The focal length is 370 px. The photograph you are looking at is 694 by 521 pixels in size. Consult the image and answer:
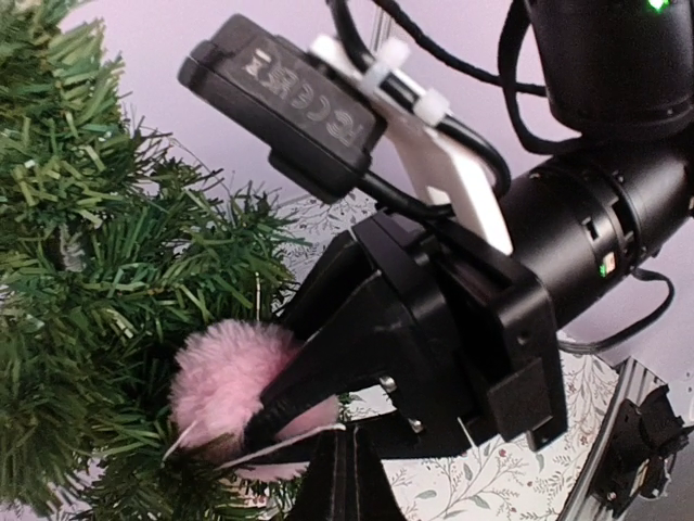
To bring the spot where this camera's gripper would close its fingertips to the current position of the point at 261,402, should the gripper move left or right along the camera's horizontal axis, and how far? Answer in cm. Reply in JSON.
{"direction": "left", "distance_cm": 2.5}

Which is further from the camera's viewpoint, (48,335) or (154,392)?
(154,392)

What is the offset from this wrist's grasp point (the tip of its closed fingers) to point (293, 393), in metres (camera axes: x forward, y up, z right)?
(0.004, 0.013, -0.014)

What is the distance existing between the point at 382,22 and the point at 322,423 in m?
0.771

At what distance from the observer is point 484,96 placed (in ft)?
1.969

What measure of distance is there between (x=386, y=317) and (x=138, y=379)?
10.7cm

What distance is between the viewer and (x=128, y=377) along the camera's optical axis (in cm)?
12.1

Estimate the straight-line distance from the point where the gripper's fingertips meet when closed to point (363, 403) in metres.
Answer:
0.368

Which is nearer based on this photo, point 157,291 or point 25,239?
point 25,239

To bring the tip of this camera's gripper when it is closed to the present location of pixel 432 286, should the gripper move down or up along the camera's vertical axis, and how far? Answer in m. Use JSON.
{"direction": "up", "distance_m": 0.045}

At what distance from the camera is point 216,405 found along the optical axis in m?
0.101

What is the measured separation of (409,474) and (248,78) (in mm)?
426

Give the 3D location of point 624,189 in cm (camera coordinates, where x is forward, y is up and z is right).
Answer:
(9.6, 2.2, 9.2)

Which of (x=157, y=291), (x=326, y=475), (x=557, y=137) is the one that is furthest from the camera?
(x=557, y=137)

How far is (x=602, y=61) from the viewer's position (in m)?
0.076

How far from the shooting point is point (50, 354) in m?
0.089

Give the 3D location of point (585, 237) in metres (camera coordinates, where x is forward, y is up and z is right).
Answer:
(0.097, 0.006, 0.074)

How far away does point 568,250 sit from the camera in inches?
3.81

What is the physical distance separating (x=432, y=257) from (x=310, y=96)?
53 mm

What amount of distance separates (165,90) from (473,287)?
55.3 cm

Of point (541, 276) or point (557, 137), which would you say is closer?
point (541, 276)

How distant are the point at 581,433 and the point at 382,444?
498 millimetres

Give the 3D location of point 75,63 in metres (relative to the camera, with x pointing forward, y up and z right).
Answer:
(0.074, 0.053, -0.074)

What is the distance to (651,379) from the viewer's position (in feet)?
1.654

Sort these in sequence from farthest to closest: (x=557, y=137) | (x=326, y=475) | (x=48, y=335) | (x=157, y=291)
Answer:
(x=557, y=137) > (x=157, y=291) > (x=48, y=335) > (x=326, y=475)

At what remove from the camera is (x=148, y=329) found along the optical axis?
13.3cm

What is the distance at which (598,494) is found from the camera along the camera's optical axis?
0.335 m
